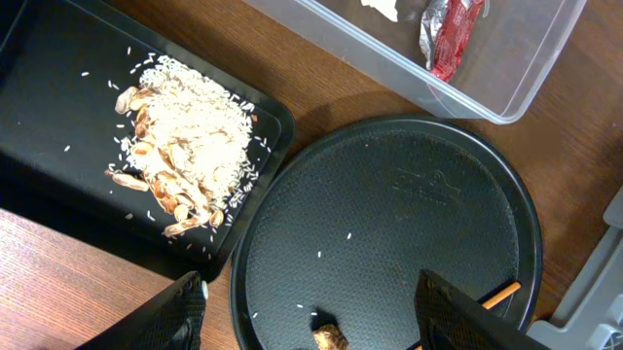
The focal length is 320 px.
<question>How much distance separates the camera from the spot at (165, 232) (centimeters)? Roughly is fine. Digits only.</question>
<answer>31</answer>
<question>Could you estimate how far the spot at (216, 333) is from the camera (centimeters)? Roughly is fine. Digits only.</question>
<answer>34</answer>
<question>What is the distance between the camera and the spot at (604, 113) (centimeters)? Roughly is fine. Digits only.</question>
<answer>40</answer>
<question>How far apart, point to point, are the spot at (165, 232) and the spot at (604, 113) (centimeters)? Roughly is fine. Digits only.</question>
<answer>54</answer>
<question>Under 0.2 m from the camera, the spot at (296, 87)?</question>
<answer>No.</answer>
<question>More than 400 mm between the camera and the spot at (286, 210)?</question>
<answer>No.</answer>
